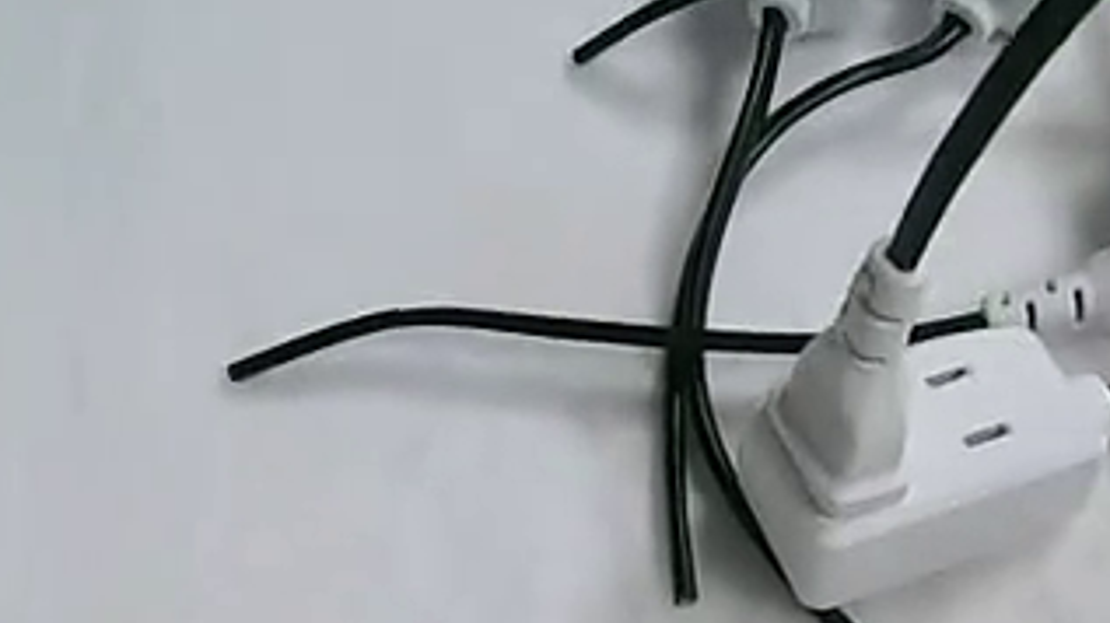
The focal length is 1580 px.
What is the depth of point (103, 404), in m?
0.27
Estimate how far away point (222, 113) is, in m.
0.30
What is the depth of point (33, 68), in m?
0.31
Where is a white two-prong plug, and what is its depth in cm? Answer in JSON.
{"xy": [898, 460], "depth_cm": 21.7}
